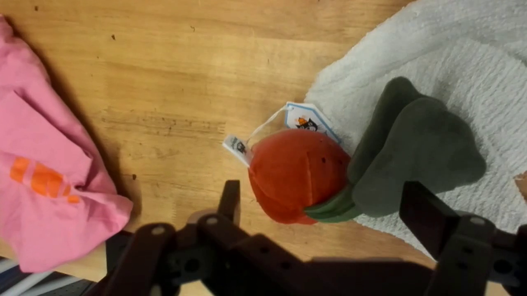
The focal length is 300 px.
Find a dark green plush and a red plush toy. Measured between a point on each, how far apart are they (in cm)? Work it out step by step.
Dark green plush: at (432, 151), depth ≈ 18.1 cm
Red plush toy: at (296, 172), depth ≈ 19.3 cm
Difference across the image ≈ 8.1 cm
Depth difference = 19.3 − 18.1 = 1.2 cm
Distance = √(difference across the image² + depth difference²) = √(8.1² + 1.2²) = 8.2 cm
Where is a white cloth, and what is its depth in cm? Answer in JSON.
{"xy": [490, 82], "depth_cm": 20.1}
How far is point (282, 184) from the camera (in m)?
0.19
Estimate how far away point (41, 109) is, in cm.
30.1
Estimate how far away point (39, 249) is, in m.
0.33
